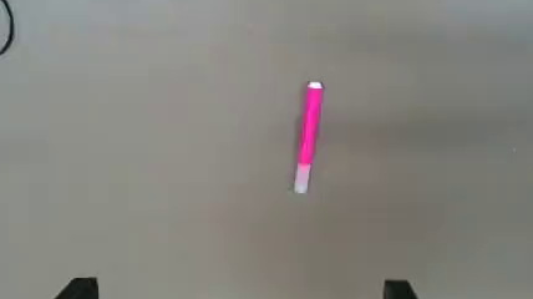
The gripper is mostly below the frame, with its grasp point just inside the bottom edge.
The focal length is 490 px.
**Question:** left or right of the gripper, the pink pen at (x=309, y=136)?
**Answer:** Right, as far as I can tell.

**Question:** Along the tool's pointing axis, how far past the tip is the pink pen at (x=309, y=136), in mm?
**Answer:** Roughly 412 millimeters ahead of the tips.

